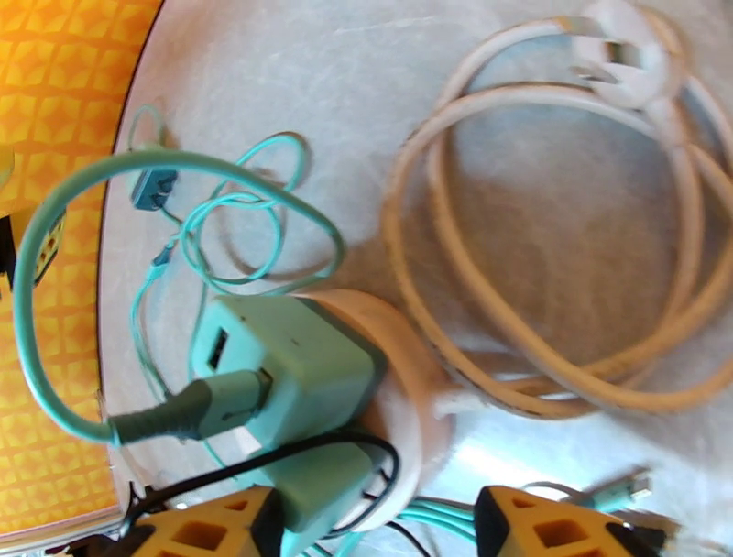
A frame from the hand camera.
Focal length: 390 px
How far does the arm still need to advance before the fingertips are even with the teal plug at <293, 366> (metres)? 0.013
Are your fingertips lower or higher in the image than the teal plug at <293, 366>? Lower
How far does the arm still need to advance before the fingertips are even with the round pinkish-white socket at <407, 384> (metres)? 0.032
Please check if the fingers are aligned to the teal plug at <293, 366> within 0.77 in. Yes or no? No
